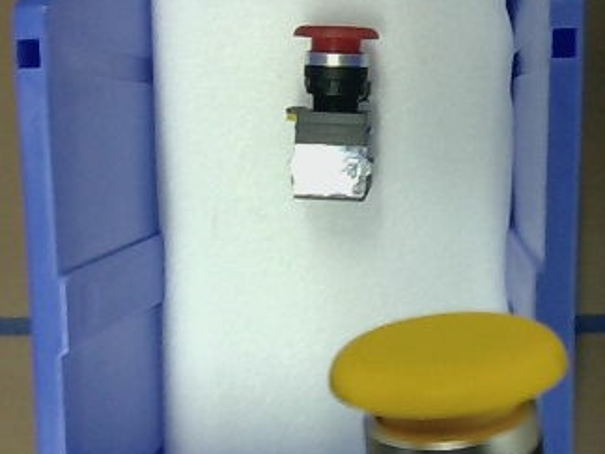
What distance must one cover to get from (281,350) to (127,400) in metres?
0.077

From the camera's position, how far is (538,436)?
0.453 feet

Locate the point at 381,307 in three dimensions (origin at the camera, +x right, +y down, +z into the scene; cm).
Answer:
(3.9, 4.0, 42.7)

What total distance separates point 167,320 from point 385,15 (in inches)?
7.23

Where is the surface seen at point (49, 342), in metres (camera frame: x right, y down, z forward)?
(-0.093, 0.043, 0.339)

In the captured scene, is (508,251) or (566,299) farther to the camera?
(508,251)

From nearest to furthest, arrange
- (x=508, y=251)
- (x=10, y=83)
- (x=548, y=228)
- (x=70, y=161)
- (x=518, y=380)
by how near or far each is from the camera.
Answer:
1. (x=518, y=380)
2. (x=548, y=228)
3. (x=70, y=161)
4. (x=508, y=251)
5. (x=10, y=83)

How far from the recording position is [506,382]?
5.33 inches

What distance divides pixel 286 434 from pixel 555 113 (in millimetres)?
224

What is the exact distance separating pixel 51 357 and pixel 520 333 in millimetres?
234

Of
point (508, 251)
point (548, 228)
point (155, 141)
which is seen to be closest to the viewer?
point (548, 228)

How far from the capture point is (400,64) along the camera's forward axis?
16.21 inches

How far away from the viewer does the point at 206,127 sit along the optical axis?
42.9cm

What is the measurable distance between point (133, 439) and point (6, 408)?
11.7 cm

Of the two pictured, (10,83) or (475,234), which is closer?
(475,234)

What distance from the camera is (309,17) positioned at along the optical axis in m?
0.416

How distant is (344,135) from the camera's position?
38.9 centimetres

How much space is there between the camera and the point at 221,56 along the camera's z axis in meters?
0.424

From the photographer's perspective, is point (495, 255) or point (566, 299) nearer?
point (566, 299)

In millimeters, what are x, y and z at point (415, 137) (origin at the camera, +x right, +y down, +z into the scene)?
(54, -43, 415)

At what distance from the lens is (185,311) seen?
0.441 meters

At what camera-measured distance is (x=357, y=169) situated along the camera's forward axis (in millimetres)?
392

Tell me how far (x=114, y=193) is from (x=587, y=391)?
0.260m
